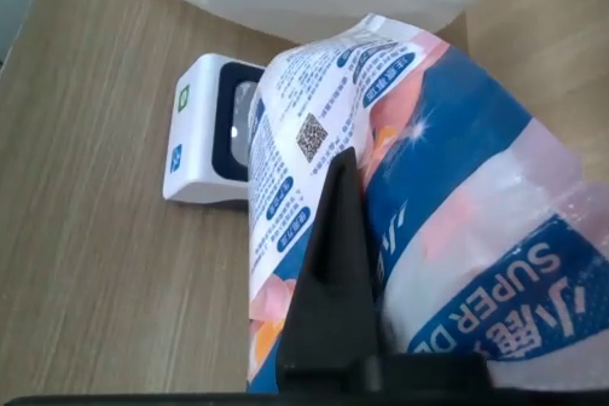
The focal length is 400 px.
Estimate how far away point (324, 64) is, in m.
0.143
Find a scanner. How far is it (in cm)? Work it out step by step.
Location: (207, 134)
Edge pixels: (203, 203), (222, 56)
Span in pixels = √((222 − 203)² + (203 − 56)²) = 148 px
Physical span ≈ 9.7 cm
Depth = focal length × physical span ÷ span in pixels = 400 × 9.7 ÷ 148 = 26.2 cm
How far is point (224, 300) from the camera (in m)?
0.261
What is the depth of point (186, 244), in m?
0.256
